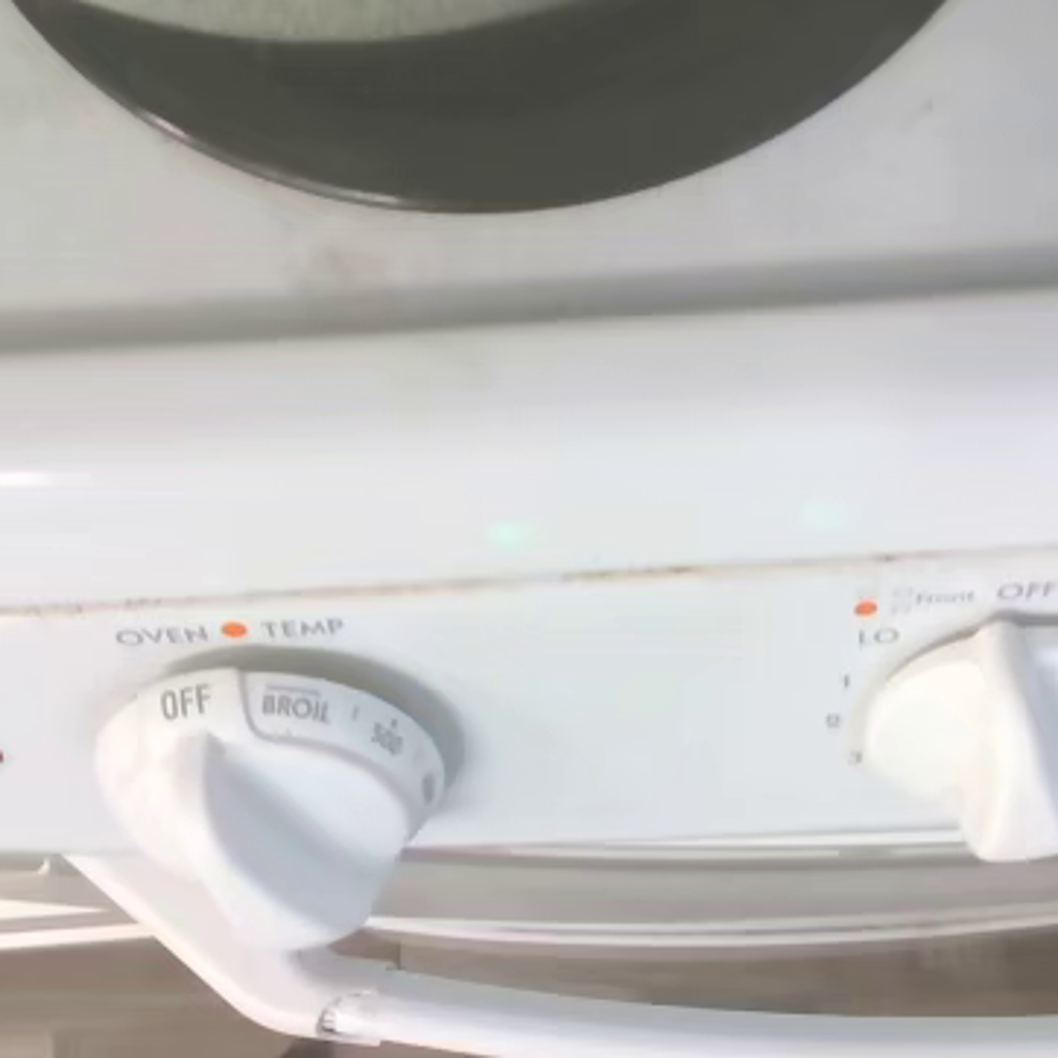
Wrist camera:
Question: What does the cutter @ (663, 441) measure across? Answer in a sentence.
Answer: I can't see the cutter here.

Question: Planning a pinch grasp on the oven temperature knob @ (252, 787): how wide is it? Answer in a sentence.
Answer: The width across the oven temperature knob @ (252, 787) works out to 41 mm.

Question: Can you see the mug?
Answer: no

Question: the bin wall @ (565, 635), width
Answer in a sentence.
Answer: I don't see the bin wall anywhere in the frame.

